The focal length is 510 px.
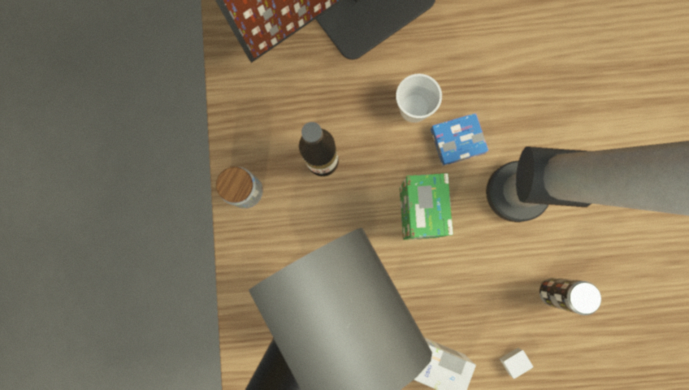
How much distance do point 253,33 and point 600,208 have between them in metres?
0.69

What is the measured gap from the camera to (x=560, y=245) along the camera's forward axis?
93.4 cm

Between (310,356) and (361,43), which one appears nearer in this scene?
(310,356)

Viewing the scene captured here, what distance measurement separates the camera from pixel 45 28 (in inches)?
68.86

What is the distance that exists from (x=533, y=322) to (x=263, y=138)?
605mm

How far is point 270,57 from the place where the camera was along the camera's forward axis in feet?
3.26

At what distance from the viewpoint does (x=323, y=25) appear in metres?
0.99

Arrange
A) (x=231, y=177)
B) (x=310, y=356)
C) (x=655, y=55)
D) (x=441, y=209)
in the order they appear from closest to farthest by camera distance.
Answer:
1. (x=310, y=356)
2. (x=441, y=209)
3. (x=231, y=177)
4. (x=655, y=55)

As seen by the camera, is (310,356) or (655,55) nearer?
(310,356)

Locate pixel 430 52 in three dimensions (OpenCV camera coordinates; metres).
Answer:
(0.166, -0.277, 0.984)

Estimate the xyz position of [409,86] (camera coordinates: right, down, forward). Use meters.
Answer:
(0.120, -0.199, 0.933)

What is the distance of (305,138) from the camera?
73.5 centimetres

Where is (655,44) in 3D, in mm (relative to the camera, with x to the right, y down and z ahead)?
(596, -289, 973)

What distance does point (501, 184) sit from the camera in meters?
0.92

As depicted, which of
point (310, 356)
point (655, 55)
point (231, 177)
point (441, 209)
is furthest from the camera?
point (655, 55)

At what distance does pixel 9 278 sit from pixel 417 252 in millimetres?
1426

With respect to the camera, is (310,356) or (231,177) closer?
(310,356)

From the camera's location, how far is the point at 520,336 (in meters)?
0.92

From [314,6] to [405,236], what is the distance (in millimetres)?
429

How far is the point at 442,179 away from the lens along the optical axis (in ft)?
2.63

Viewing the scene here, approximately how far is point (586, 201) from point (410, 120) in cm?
39.5

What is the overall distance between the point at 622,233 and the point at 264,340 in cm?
68.7

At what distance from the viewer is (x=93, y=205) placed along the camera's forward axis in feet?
5.48
